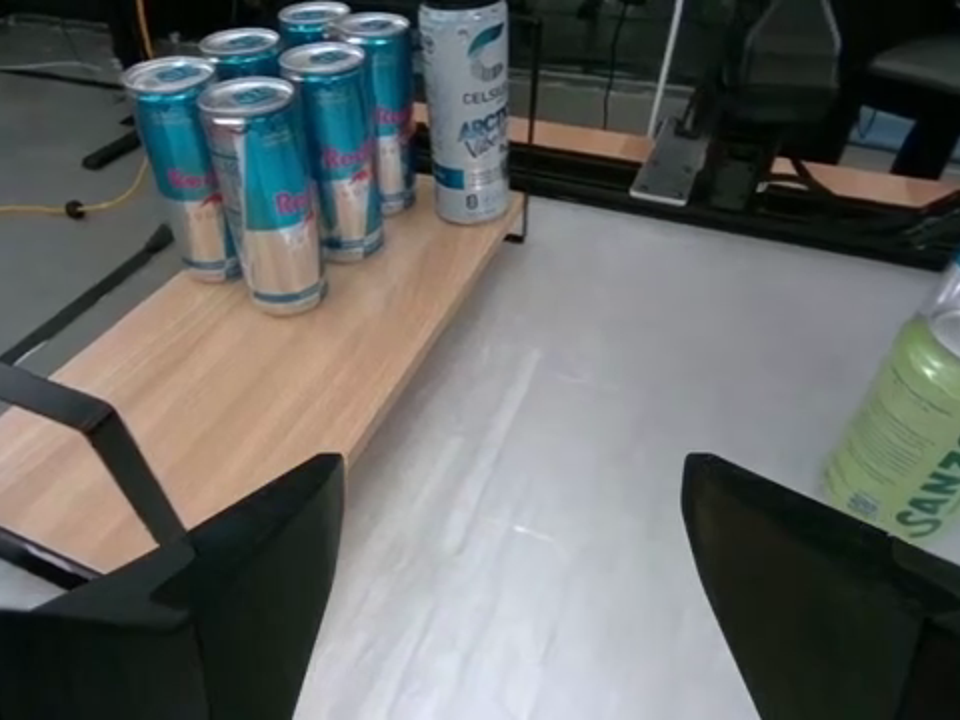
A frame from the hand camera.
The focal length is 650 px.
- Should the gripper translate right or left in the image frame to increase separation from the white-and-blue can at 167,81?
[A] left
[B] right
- [B] right
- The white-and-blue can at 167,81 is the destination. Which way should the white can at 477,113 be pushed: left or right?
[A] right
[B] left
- [B] left
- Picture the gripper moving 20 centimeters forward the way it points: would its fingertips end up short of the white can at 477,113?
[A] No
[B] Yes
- [B] Yes
